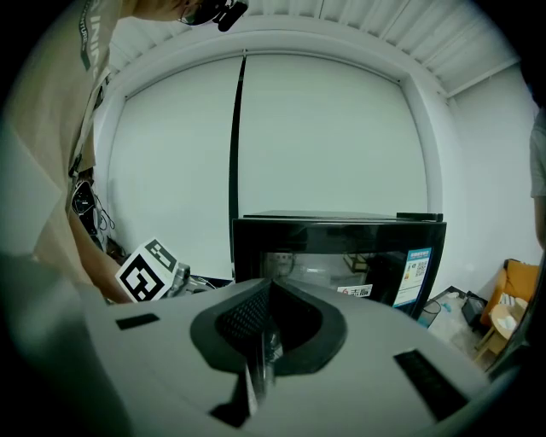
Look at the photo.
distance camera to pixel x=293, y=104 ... 31.4 inches
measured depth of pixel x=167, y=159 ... 32.0 inches
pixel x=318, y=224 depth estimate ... 6.2 inches
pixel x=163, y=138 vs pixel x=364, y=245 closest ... pixel x=364, y=245
